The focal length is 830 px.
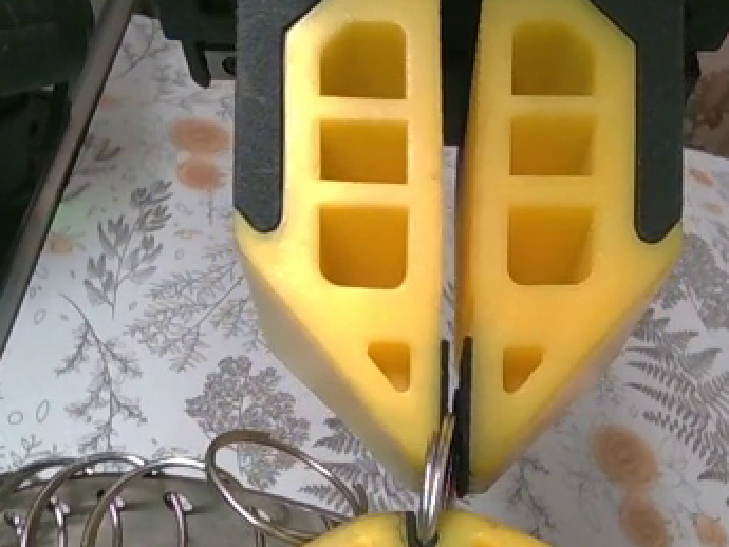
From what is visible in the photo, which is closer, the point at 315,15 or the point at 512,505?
the point at 315,15

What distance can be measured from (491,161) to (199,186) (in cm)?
42.8

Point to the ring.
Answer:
(440, 465)

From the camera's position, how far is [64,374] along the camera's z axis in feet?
1.280

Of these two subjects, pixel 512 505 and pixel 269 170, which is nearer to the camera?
pixel 269 170

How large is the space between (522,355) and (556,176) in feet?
0.074

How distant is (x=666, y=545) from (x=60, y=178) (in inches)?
15.23

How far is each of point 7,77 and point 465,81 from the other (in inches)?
11.15

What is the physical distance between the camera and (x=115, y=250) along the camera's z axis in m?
0.455

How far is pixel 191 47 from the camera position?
0.153 meters

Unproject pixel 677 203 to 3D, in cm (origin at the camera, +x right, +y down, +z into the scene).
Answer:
(3.9, -0.9, 10.0)

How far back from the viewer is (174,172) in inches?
20.29

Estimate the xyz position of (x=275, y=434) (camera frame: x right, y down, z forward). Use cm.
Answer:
(-4.2, 7.6, 39.8)

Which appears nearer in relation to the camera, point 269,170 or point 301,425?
point 269,170

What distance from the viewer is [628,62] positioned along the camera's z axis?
0.103 m

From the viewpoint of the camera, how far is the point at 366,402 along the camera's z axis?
0.321 feet

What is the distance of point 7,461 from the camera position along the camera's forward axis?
35.3 centimetres

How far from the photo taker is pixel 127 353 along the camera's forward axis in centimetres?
40.8
